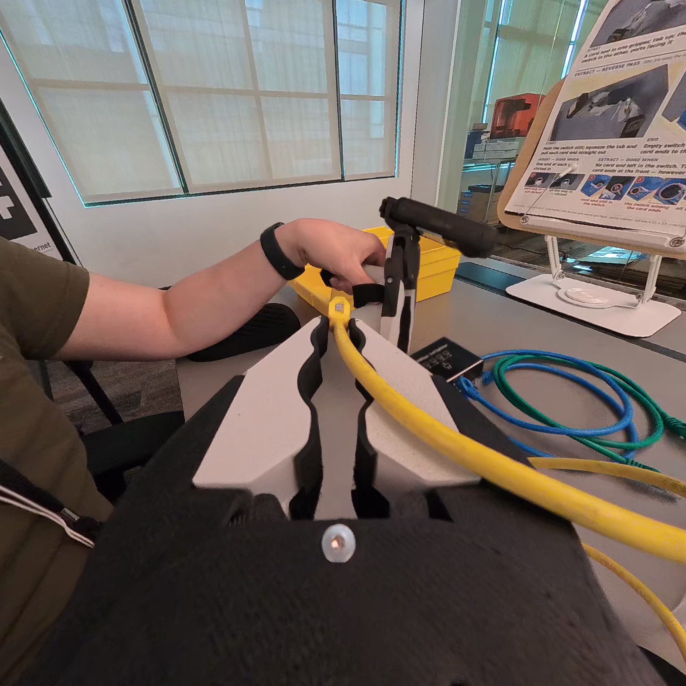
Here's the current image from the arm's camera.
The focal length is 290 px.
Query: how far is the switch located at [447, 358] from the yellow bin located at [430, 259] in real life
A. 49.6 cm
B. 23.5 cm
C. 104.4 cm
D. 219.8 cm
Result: B
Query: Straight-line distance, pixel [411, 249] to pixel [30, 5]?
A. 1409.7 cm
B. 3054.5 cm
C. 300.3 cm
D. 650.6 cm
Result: C
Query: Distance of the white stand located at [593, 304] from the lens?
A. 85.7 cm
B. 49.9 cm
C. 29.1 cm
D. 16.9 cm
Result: B
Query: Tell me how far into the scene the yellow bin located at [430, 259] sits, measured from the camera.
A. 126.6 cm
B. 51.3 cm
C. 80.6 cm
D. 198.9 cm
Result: B
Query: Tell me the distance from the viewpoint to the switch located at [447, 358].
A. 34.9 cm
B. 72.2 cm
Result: A
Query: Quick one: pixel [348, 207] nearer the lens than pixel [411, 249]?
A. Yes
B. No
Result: B
